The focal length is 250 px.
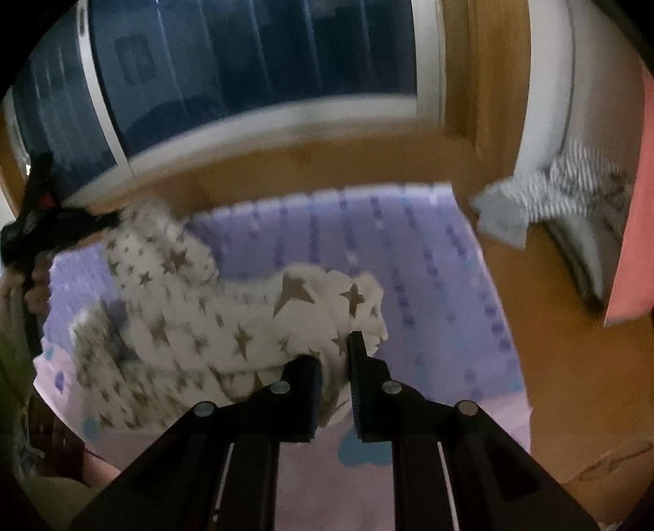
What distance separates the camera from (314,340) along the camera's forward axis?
0.359 feet

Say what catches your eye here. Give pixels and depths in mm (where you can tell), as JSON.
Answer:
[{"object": "brown floor", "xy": [572, 388]}, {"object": "purple mat", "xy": [429, 262], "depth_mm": 252}]

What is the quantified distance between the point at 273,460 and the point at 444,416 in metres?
0.05

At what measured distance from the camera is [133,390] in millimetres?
166

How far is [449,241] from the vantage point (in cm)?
26.7

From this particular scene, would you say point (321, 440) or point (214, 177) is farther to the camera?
point (214, 177)

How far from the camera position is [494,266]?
9.46 inches

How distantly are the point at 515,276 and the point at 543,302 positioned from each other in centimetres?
4.7

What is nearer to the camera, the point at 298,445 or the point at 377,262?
the point at 298,445

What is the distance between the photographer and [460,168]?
33.6cm

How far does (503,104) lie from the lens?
24.5cm

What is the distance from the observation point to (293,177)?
365 millimetres

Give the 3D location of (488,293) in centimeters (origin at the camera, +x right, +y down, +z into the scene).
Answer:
(16.0, 1.9, 21.6)

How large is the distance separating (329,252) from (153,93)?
1.660 feet

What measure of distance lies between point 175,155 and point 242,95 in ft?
0.66

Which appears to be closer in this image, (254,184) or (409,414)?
(409,414)

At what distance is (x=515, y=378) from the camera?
0.16 metres

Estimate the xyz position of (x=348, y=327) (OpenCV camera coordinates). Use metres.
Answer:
(0.009, 0.026, 0.123)
